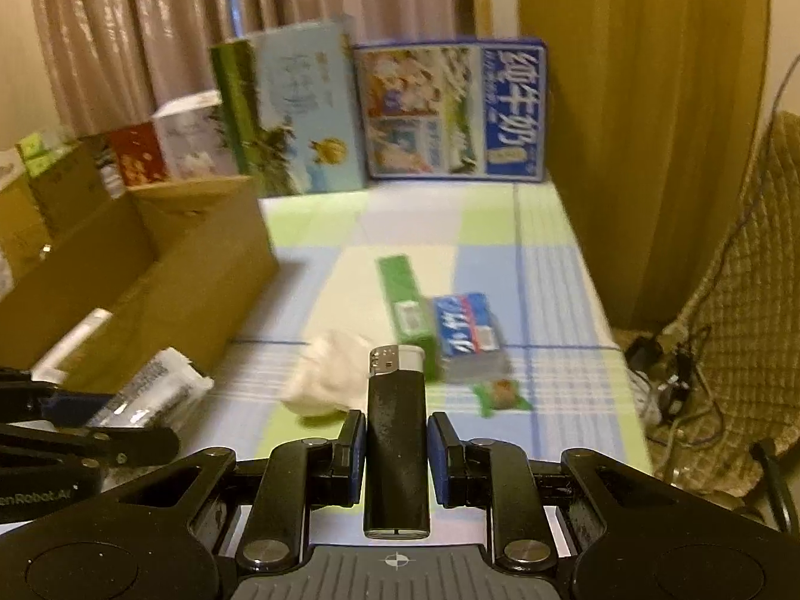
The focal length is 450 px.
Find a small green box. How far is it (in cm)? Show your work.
Position in the image: (412, 321)
Opposite edges: (392, 322), (430, 312)
Apparent size = √((430 - 392)² + (322 - 312)²) = 39 px
True size ≈ 3.3 cm
Depth = focal length · true size / apparent size = 450 · 3.3 / 39 = 38.1 cm
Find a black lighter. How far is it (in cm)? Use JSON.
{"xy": [398, 498], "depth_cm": 11.5}
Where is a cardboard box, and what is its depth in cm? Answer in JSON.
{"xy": [180, 259], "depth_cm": 35.5}
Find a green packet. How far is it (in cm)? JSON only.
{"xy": [501, 393], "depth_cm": 35.1}
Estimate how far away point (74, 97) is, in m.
1.459
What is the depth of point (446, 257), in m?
0.526
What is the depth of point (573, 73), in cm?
62.1
